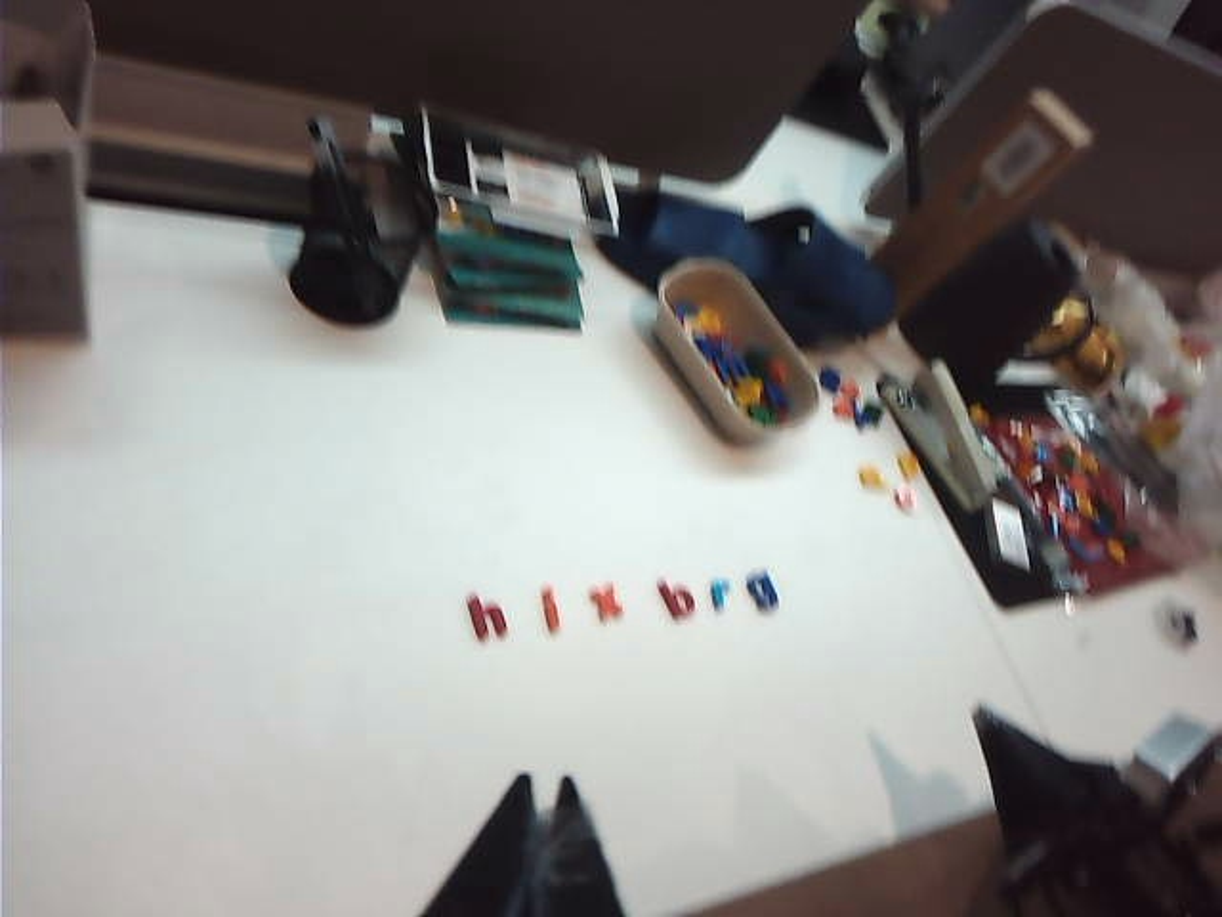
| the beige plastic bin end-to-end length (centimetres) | 18.3 |
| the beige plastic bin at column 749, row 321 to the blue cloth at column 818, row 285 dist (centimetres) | 7.7 |
